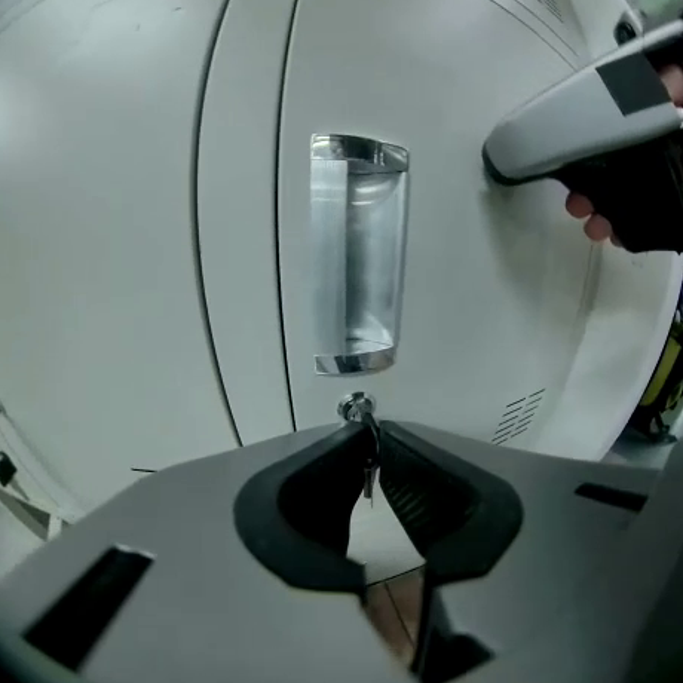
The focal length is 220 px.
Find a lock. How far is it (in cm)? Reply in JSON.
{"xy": [357, 410], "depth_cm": 13.5}
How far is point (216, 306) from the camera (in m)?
0.089
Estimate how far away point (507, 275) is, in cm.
13.5
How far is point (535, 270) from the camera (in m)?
0.143
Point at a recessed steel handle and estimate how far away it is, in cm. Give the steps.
Position in the image: (357, 254)
Endpoints: (312, 255), (404, 255)
Apparent size = 404 − 312 = 92 px
True size ≈ 4.4 cm
Distance = focal length × true size / apparent size = 220 × 4.4 / 92 = 10.5 cm
